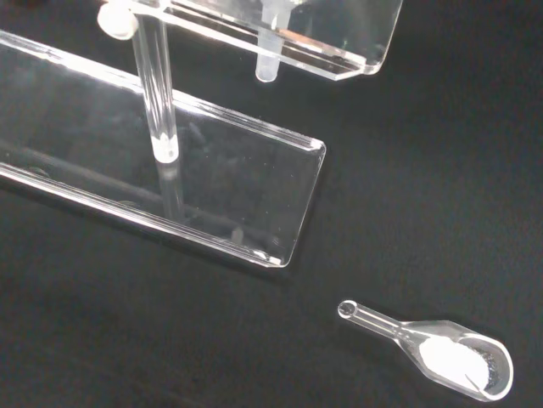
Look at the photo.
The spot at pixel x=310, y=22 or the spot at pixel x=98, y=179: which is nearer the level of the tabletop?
spot at pixel x=98, y=179
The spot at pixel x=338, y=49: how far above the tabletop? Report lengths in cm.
18.2
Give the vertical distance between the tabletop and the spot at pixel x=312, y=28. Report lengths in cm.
18.2
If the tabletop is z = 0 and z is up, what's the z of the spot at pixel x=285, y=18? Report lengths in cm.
18.2
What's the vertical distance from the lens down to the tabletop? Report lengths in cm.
31.0
